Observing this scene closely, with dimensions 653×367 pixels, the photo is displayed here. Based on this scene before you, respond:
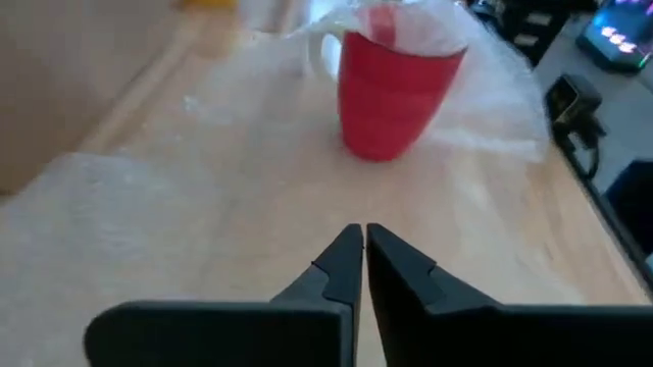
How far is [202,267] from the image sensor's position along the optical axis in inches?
8.26

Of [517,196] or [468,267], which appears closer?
[468,267]

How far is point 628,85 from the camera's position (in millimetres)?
2236

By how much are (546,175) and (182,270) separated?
325 millimetres

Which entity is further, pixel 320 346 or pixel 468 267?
pixel 468 267

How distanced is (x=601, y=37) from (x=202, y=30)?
3183 mm

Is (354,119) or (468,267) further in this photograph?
(354,119)

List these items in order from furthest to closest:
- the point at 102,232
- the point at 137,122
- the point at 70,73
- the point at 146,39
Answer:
the point at 146,39, the point at 137,122, the point at 70,73, the point at 102,232

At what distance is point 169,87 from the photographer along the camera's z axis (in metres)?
0.336

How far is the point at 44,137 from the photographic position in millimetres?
238

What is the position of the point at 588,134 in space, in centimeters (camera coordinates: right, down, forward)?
(25.5, -5.2, 32.2)

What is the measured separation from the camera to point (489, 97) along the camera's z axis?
15.81 inches

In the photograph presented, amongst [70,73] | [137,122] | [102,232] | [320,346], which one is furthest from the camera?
[137,122]

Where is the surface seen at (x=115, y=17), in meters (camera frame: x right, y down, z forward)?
(-0.196, -0.155, 0.299)

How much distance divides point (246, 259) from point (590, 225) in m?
0.282

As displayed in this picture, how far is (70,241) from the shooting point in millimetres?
210

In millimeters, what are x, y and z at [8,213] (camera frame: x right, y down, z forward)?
(-214, 18, 218)

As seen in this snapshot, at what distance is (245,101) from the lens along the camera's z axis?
336mm

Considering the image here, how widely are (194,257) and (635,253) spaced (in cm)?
33.7

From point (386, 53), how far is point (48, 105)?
0.800 ft

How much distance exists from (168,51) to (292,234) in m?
0.294

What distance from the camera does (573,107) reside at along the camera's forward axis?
1.087 feet

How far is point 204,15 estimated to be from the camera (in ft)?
1.510
